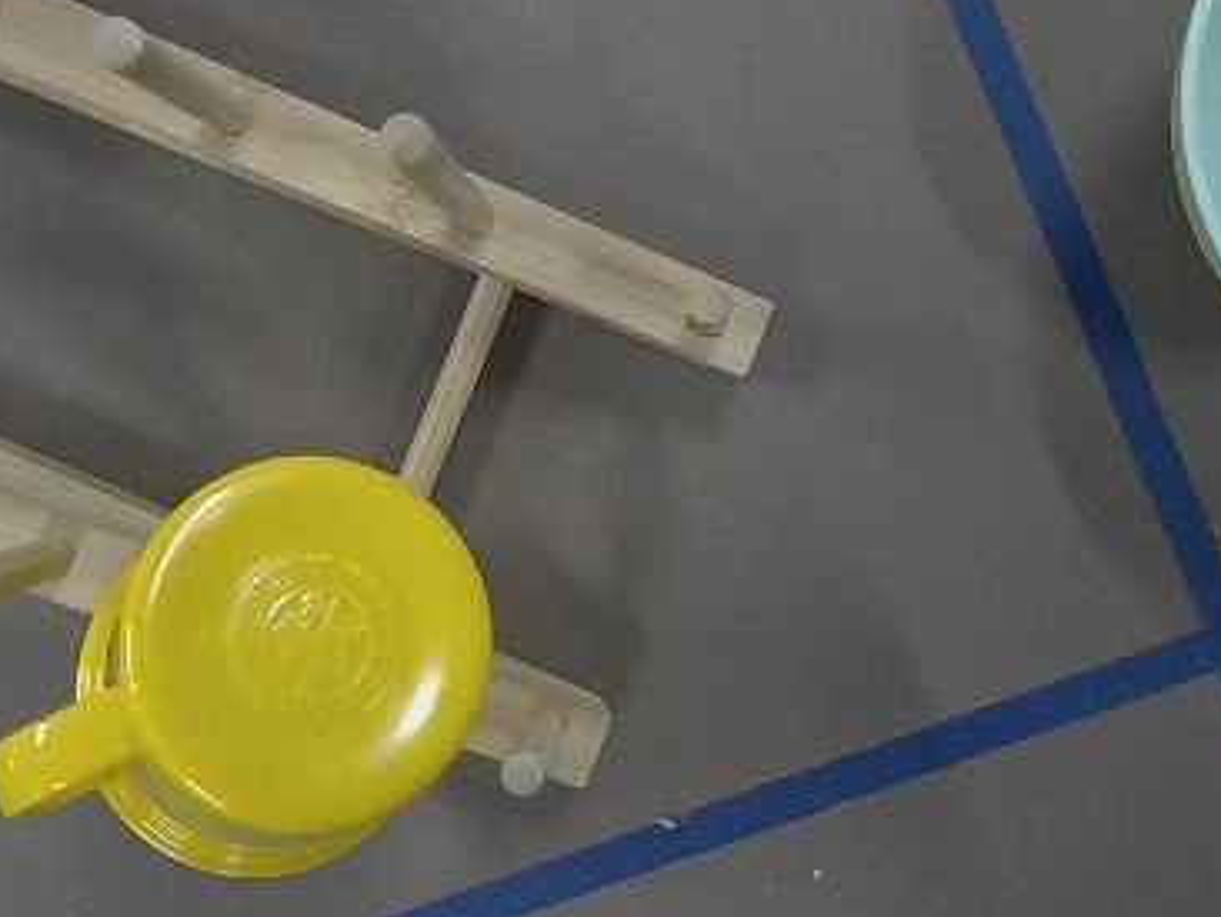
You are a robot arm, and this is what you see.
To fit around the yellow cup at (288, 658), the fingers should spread 0.063 m.
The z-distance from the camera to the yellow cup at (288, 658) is 0.270 m.
